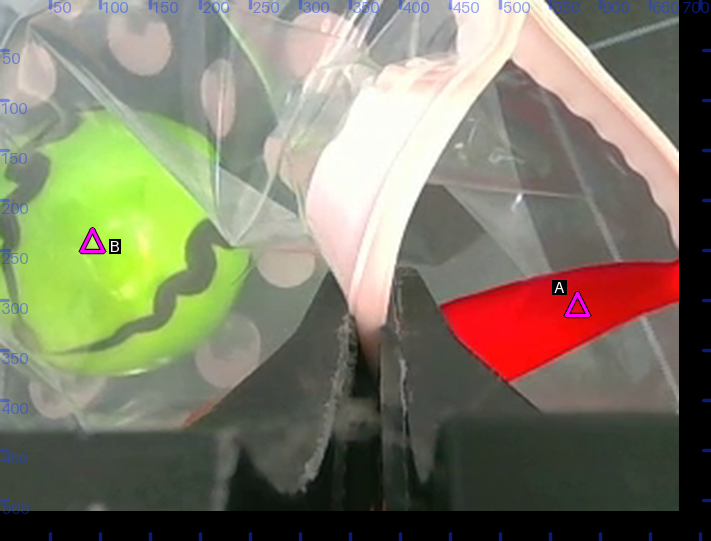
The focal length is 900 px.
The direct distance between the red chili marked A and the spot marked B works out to 17.7cm.
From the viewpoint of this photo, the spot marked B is 31.9cm away.
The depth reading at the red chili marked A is 21.8cm.
